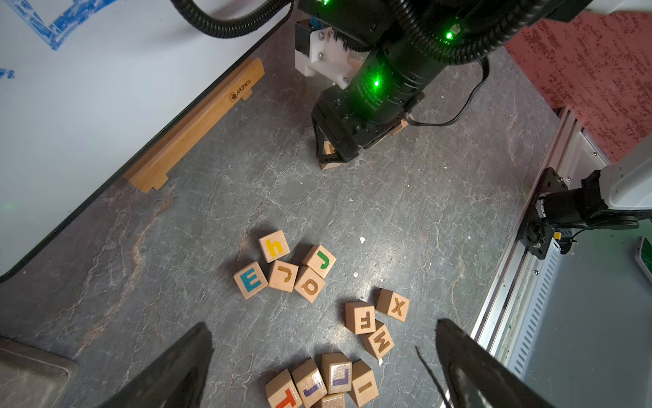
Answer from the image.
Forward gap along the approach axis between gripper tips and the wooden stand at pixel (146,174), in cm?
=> Roughly 14.5 cm.
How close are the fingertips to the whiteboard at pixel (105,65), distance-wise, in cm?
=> Around 23.8 cm to the whiteboard at pixel (105,65).
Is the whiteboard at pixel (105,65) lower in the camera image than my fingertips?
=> No.
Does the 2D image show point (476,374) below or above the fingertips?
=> Point (476,374) appears below the fingertips in the 2D image.
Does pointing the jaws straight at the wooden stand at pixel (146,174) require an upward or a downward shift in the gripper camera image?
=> Head up to aim at the wooden stand at pixel (146,174).
